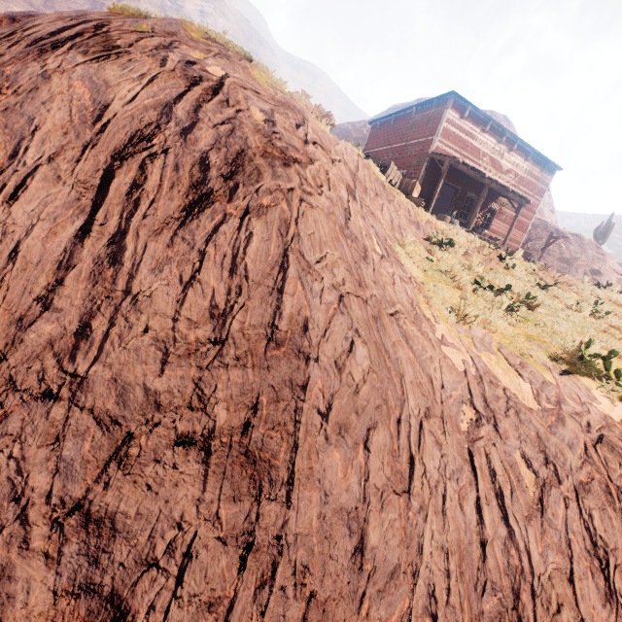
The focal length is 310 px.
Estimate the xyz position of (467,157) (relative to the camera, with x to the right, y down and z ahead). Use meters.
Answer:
(9.01, -8.79, 17.86)

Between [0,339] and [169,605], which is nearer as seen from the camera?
[169,605]

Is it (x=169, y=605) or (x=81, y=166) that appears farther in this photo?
(x=81, y=166)

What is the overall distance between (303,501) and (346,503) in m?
0.37

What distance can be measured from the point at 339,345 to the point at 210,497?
1598 millimetres

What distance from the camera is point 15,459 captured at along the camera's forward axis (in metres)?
2.15

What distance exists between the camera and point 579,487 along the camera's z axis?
135 inches

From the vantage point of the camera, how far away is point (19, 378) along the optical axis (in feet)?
7.50

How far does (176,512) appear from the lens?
2270 mm

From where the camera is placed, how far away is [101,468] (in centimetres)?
223

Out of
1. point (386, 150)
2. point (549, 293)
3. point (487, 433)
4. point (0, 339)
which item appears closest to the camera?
point (0, 339)

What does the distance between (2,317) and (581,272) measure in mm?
44531

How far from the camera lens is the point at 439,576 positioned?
2695 millimetres

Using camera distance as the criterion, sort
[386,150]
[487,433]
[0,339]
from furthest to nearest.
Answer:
[386,150] > [487,433] > [0,339]

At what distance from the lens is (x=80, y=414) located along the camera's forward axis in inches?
90.1

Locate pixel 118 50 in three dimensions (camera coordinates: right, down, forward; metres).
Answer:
(-2.29, -3.10, 3.70)

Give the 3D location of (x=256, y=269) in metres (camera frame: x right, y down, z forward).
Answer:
(-0.49, -0.37, 2.75)

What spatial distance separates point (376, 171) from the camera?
9.29 m

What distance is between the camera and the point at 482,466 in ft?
10.8

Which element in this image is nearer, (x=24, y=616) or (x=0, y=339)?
(x=24, y=616)

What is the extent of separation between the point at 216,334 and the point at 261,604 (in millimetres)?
1992

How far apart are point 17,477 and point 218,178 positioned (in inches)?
109

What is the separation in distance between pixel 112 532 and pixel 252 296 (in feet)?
6.41
